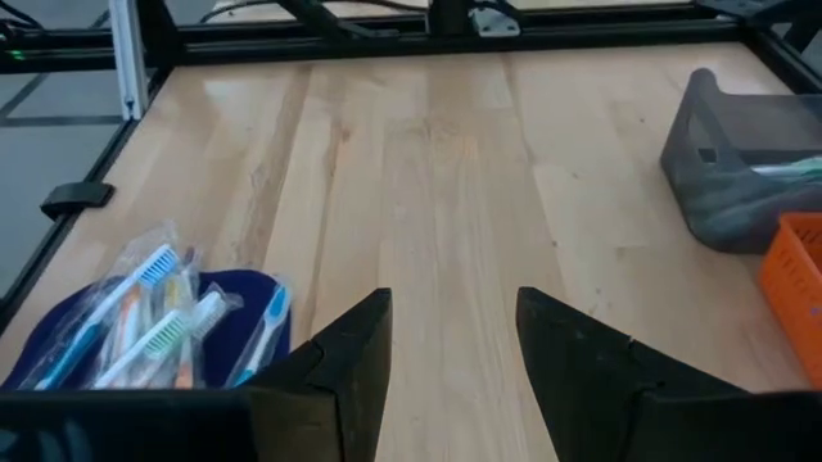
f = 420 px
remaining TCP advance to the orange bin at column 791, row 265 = 14.6 centimetres
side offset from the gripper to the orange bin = right: 23.4 centimetres
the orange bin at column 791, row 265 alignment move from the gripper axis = right: 23.4 centimetres; down: 5.7 centimetres
